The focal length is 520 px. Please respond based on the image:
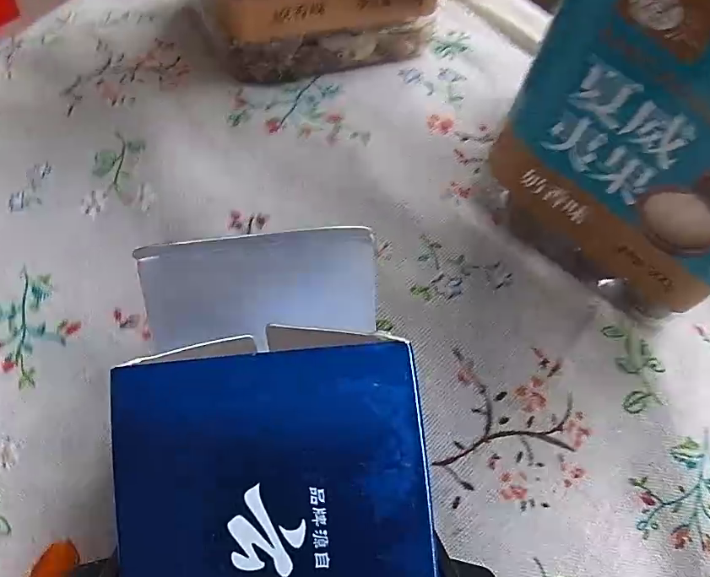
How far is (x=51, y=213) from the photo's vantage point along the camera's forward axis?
7.07 inches

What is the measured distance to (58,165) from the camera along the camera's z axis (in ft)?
0.625

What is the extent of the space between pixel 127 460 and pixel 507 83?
0.792 feet

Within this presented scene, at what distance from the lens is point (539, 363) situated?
0.176 meters

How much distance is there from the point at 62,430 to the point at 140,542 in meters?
0.085

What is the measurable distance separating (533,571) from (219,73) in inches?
9.34

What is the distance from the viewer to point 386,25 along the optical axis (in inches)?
8.71

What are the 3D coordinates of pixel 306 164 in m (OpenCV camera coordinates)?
(-0.018, -0.049, 0.201)

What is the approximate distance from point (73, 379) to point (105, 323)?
22 mm

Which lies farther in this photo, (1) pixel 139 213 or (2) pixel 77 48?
(2) pixel 77 48

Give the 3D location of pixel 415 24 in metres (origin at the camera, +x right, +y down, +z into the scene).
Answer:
(0.032, -0.129, 0.228)

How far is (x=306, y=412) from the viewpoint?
91 millimetres

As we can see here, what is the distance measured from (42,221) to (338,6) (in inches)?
5.89

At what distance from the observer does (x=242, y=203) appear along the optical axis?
0.620ft

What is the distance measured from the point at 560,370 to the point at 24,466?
18.6 centimetres

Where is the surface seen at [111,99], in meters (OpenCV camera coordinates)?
(-0.106, -0.091, 0.209)

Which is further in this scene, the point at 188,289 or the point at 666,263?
the point at 666,263

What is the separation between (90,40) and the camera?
23.1 cm

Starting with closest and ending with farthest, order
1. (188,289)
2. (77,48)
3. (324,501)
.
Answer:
1. (324,501)
2. (188,289)
3. (77,48)

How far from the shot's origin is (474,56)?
250mm

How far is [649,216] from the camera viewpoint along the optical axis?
0.164m

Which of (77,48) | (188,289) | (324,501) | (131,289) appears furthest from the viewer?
(77,48)

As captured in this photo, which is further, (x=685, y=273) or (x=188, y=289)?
(x=685, y=273)
